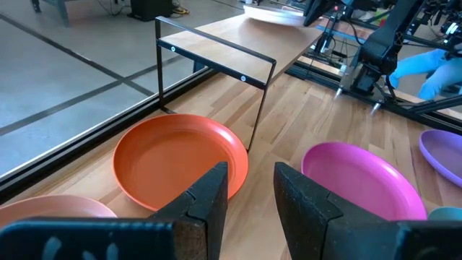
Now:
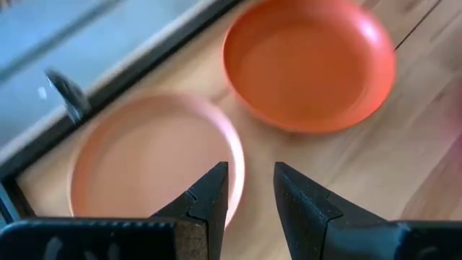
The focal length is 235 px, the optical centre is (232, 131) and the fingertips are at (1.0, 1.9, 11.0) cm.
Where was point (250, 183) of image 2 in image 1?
out of view
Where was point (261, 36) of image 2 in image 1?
[147, 146]
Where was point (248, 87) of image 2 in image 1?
[137, 186]
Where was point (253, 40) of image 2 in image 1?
[140, 149]
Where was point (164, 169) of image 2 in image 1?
out of view
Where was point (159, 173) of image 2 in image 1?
out of view
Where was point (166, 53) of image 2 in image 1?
[54, 164]
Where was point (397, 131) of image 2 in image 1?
[260, 206]
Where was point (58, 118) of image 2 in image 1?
out of view
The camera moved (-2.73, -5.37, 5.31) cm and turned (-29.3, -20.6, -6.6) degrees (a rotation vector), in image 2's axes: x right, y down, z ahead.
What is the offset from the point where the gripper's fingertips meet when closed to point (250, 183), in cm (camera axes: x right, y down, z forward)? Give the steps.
Same point in image 1: out of view, so can't triangulate
Depth by eye ≈ 25.4 cm
Right of the camera = (x - centre x) × depth / focal length = (250 - 232) × 25.4 / 235 = 1.9 cm
Down from the camera = (y - centre y) × depth / focal length = (183 - 131) × 25.4 / 235 = 5.6 cm
Offset = (right, down, depth) - fingertips = (1.9, 5.6, 25.4) - (1.0, 1.9, 11.0) = (0.9, 3.7, 14.4) cm
Is that point where the fingertips would close? no
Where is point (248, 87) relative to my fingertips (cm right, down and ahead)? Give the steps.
Same point in image 1: (137, 186)
Lens distortion: small
Corrected for the turn = (137, 186) rotated by (29.3, 20.6, 6.6) degrees = (228, 56)
Shift in y = 56 - 87 = -31 px
Pixels from centre = 56 - 131 = -75 px
Depth = (focal length × move down - pixels from centre × move ahead) / shift = (235 × (-5.37) - (-75) × 5.31) / (-31) = (-1261.95 - (-398.25)) / (-31) = -863.7 / (-31) = 27.9 cm
Right of the camera = (x - centre x) × depth / focal length = (248 - 232) × 27.9 / 235 = 1.9 cm
Down from the camera = (y - centre y) × depth / focal length = (87 - 131) × 27.9 / 235 = -5.2 cm
Offset = (right, down, depth) - fingertips = (1.9, -5.2, 27.9) - (1.0, 1.9, 11.0) = (0.9, -7.1, 16.9) cm
Is that point where the fingertips would close? no
